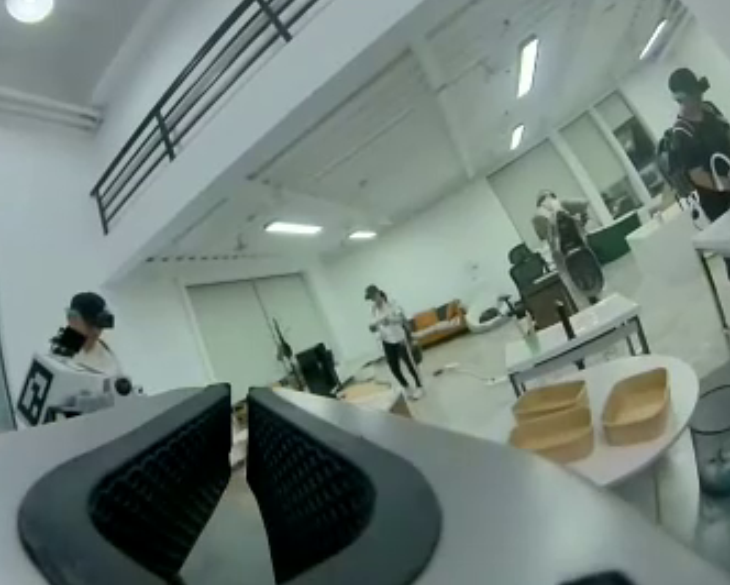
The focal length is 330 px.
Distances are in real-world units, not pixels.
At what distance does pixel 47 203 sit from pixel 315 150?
3.05 m

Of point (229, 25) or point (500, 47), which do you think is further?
point (500, 47)

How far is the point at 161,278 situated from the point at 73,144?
219.5 centimetres

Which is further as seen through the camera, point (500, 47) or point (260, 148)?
point (500, 47)

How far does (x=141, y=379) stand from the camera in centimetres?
300.7

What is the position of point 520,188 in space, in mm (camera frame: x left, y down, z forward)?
(-3032, -1844, 6362)

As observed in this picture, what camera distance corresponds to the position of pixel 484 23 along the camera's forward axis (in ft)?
7.83

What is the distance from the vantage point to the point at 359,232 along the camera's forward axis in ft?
20.82

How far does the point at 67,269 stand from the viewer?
251.9 cm

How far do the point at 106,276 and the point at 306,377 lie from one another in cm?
364.8

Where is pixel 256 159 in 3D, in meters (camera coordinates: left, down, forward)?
(0.766, -0.984, 2.251)

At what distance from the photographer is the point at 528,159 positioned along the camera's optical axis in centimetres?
623.0

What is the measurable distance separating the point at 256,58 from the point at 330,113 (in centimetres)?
75.5

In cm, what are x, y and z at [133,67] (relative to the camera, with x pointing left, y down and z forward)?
(258.1, -267.4, 269.2)

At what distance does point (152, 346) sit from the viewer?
129.21 inches

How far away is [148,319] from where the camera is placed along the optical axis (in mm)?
3334

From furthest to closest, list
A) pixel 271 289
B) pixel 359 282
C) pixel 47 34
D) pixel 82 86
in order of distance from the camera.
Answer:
pixel 359 282
pixel 271 289
pixel 82 86
pixel 47 34

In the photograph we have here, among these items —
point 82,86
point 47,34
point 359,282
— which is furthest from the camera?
point 359,282

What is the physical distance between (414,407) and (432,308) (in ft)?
10.39

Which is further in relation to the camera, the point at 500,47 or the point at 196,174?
the point at 500,47

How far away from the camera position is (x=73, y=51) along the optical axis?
2.20 metres

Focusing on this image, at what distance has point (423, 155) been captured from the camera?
4396mm

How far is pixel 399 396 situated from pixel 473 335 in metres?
4.48
